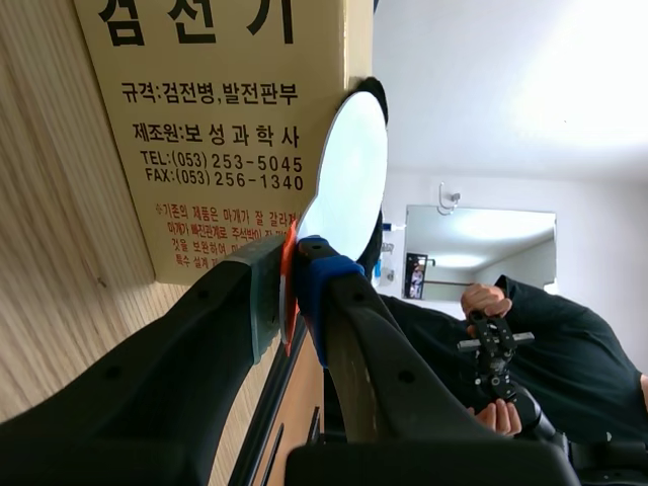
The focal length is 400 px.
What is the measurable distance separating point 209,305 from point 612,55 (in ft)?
5.624

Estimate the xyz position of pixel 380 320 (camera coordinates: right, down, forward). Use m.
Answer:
(0.010, 0.016, 0.079)

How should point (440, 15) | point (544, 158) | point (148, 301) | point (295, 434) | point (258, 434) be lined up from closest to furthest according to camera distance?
point (148, 301), point (258, 434), point (295, 434), point (440, 15), point (544, 158)

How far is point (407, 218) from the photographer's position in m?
2.576

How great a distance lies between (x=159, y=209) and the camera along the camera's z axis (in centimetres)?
18.5

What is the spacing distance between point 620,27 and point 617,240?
1.383 metres

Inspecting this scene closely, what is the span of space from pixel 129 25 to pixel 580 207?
262.2cm

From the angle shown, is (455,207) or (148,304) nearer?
(148,304)

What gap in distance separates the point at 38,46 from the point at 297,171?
100mm

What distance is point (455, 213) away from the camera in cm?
249.3

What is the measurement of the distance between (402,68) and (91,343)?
5.298 ft

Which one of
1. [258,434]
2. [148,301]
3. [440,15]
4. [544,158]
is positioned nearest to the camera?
[148,301]

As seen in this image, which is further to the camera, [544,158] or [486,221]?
[486,221]

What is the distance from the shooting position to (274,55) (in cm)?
13.7

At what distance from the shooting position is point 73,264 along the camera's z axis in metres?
0.159

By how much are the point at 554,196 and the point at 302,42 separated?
8.402 ft

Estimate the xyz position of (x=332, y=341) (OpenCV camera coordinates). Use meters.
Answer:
(0.001, 0.024, 0.093)

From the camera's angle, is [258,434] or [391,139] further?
[391,139]

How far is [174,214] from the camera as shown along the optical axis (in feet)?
0.606

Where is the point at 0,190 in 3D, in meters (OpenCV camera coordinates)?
(-0.108, -0.016, 0.128)

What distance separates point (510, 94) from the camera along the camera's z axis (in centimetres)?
161.5

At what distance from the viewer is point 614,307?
215.6 centimetres

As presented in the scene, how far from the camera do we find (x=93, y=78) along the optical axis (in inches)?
6.26
